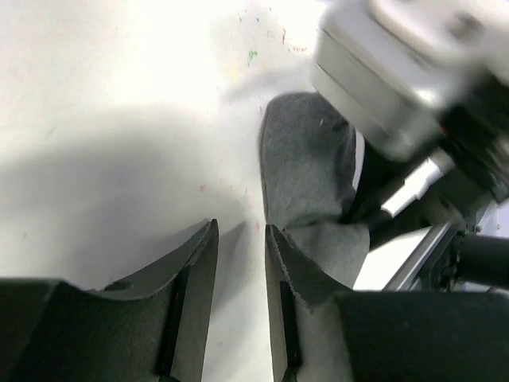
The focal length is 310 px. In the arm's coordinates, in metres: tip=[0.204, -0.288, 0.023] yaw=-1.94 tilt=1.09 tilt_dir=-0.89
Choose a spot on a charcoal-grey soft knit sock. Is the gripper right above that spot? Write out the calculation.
Charcoal-grey soft knit sock: at (308, 141)
Where the gripper would land: (221, 227)
Offset right in the picture ~ 0.062 m
Offset up in the picture ~ 0.051 m
Picture right, in the arm's axes = (cos(yaw), sin(yaw)) = (cos(-1.94), sin(-1.94)) = (-0.361, -0.933)
Picture up, in the arm's axes = (-sin(yaw), cos(yaw)) = (0.933, -0.361)
Move = offset right * picture right + offset up * picture up = 0.062 * (-0.361, -0.933) + 0.051 * (0.933, -0.361) = (0.025, -0.076) m
New position = tip + move = (0.204, -0.288) + (0.025, -0.076) = (0.229, -0.364) m
Distance to move = sqrt(0.025**2 + (-0.076)**2) = 0.080 m
Lined up (within 0.02 m)? 0.080 >= 0.02, so no
